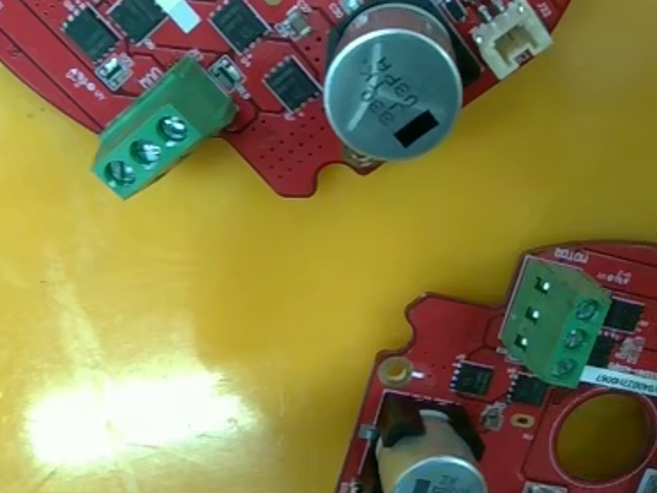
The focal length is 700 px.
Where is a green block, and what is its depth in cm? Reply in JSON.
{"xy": [175, 115], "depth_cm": 8.5}
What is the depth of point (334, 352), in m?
0.124
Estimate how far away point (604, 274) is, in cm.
11.8
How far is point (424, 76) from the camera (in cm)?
7.9
